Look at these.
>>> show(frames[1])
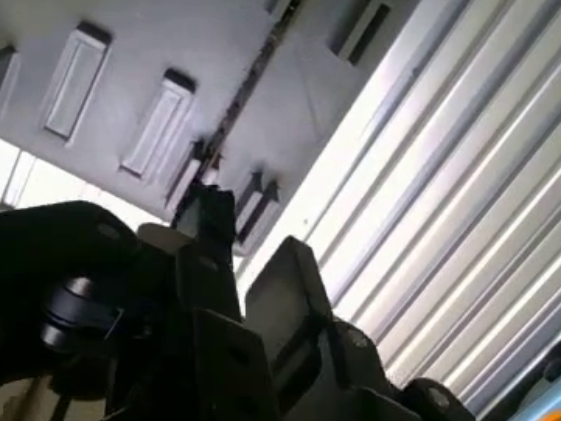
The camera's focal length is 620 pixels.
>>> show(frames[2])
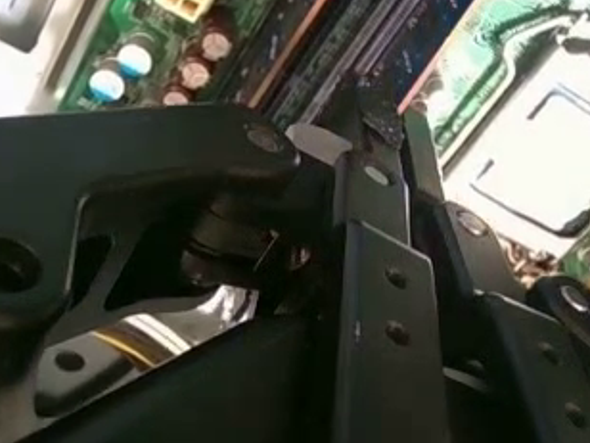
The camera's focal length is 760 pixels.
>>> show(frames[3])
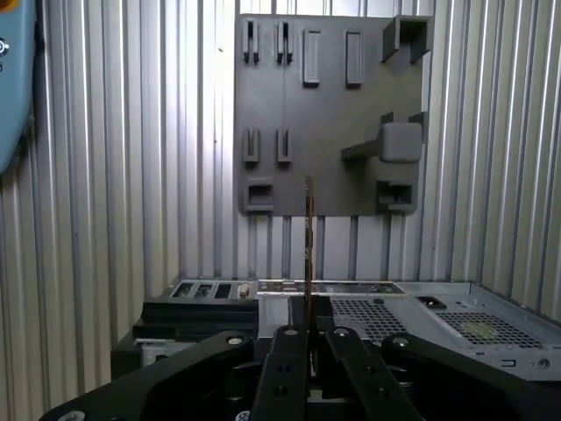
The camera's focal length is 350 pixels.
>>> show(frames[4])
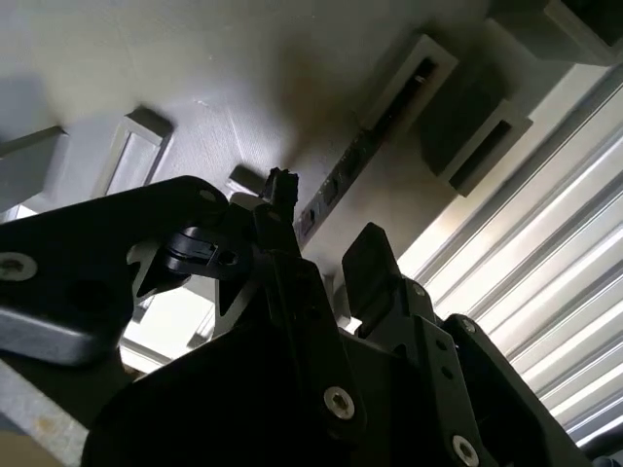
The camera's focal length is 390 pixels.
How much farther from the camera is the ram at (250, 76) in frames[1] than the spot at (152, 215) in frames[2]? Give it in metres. 0.217 m
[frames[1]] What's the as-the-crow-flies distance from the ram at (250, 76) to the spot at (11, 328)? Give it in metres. 0.235 m
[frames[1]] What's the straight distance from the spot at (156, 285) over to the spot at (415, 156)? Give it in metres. 0.257 m
